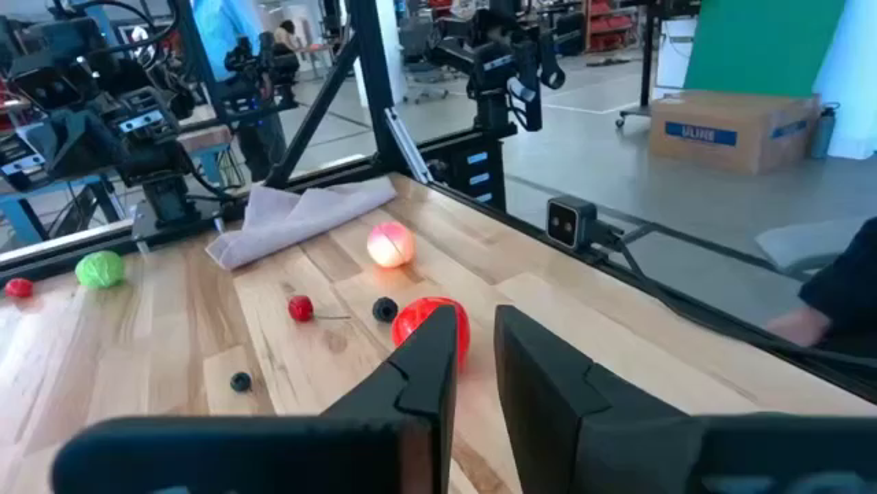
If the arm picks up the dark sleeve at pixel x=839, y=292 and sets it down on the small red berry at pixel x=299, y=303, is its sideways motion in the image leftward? Yes
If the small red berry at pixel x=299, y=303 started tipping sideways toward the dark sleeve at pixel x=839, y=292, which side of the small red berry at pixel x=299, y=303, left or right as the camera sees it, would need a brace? Right
